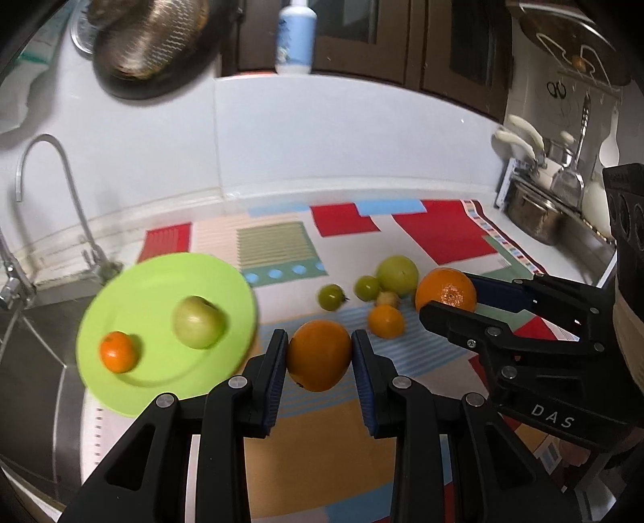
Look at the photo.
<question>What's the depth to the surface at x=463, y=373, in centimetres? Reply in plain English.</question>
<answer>The distance from the camera to the surface at x=463, y=373 is 20.6 centimetres.</answer>
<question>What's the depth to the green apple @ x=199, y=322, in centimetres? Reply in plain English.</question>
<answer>The distance from the camera to the green apple @ x=199, y=322 is 19.2 centimetres.</answer>
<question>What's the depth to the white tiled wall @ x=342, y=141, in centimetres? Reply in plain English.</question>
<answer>The distance from the camera to the white tiled wall @ x=342, y=141 is 38.8 centimetres.</answer>
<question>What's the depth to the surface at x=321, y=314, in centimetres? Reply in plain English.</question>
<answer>The distance from the camera to the surface at x=321, y=314 is 26.3 centimetres.</answer>
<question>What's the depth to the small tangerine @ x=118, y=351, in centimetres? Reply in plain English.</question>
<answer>The distance from the camera to the small tangerine @ x=118, y=351 is 16.3 centimetres.</answer>
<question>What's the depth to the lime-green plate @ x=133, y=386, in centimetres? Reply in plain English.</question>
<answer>The distance from the camera to the lime-green plate @ x=133, y=386 is 16.1 centimetres.</answer>
